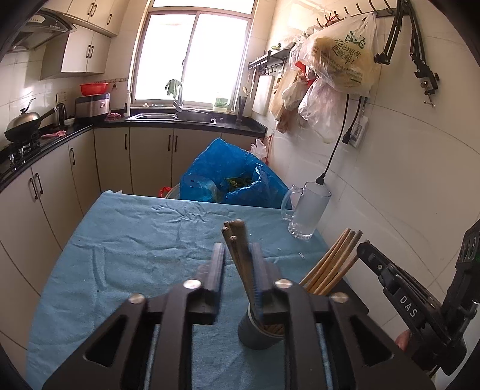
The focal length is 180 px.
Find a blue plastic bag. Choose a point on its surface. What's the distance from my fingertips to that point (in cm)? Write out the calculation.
Where the fingertips would meet: at (238, 248), depth ~ 13.1 cm
Blue plastic bag: at (222, 160), depth ~ 77.7 cm
Forward = object depth - fingertip depth = 77.7 - 13.1 = 64.6 cm
Right of the fingertips ~ -6.8 cm
Down from the fingertips ~ -20.8 cm
Total distance = sqrt(forward**2 + right**2 + down**2) = sqrt(64.6**2 + (-6.8)**2 + (-20.8)**2) = 68.2 cm
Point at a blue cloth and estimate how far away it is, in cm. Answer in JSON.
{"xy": [132, 244], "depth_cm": 36.2}
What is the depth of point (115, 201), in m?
0.47
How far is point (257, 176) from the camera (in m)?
0.70
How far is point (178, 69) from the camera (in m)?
1.50
